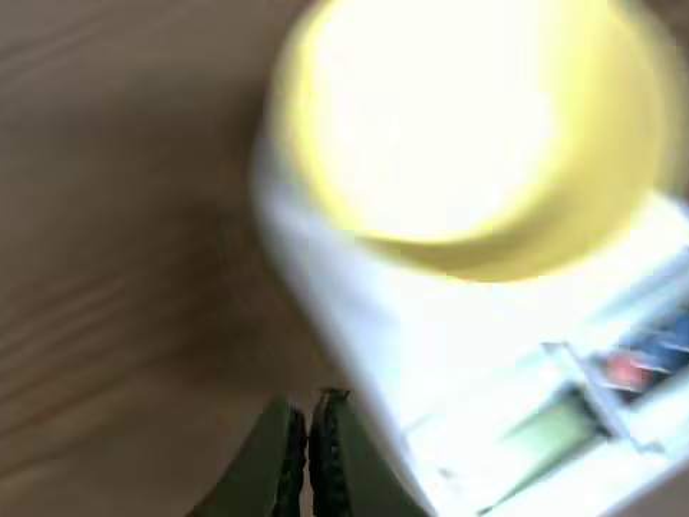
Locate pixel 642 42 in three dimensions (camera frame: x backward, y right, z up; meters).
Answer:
(-0.149, 0.091, 0.067)

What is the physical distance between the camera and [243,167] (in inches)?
9.19

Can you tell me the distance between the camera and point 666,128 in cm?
14.1

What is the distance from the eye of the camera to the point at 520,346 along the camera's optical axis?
0.186 metres

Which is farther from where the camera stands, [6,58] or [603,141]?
[6,58]

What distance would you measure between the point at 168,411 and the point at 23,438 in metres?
0.067

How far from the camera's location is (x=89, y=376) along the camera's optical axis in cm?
20.5

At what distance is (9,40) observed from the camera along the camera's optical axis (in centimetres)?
25.9

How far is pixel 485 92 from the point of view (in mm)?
182

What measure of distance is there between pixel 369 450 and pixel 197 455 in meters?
0.152

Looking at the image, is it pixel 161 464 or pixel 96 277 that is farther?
pixel 96 277

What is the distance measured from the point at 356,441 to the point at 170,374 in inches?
6.17

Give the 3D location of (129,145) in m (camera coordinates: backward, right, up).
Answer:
(-0.238, -0.113, 0.060)

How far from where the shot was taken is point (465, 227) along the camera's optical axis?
0.595 feet

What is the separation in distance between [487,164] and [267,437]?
146 mm

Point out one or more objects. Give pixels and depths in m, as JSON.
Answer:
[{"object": "white scale", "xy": [424, 345], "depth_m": 0.185}, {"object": "pale yellow bowl", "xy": [467, 129], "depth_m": 0.185}]

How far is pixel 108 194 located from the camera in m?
0.230
